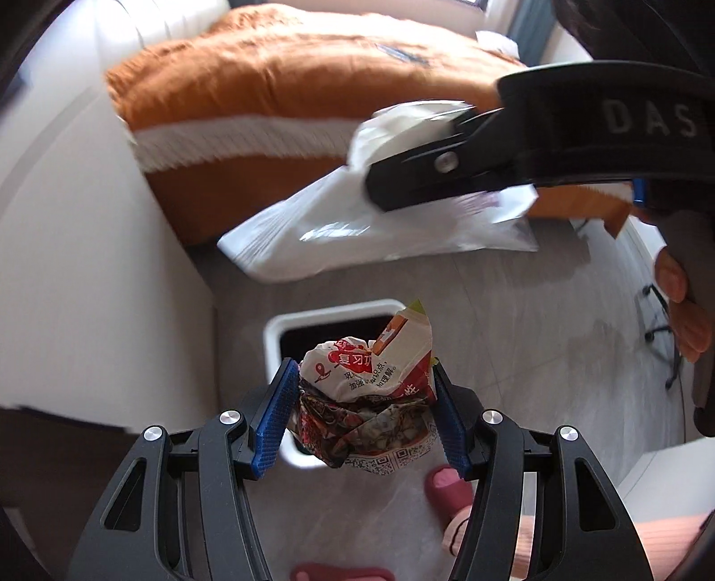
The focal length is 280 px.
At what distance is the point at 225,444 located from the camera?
0.201 ft

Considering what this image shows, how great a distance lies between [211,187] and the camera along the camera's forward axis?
0.478 metres

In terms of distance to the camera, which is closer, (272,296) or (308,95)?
(308,95)

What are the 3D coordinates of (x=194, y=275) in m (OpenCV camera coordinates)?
(-0.322, -0.047, 0.479)

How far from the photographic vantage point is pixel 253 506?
46.1 cm

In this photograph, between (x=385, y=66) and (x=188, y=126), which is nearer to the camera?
(x=188, y=126)

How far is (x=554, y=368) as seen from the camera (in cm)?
70.0

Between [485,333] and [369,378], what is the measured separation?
738 mm

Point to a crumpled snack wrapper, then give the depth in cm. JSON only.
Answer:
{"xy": [369, 393], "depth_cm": 9.1}

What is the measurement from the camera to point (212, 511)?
0.039 meters

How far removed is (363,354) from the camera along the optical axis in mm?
101

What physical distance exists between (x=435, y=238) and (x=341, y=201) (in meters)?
0.035

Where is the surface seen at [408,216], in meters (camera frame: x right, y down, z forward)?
(0.017, -0.028, 0.088)

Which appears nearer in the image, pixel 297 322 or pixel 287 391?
pixel 287 391

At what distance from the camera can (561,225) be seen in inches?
41.00

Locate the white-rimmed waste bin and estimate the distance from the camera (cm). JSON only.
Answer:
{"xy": [277, 340], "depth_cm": 36.0}

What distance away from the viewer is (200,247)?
0.752 meters

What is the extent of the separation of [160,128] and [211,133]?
10.3cm

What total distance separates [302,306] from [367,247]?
0.630 meters
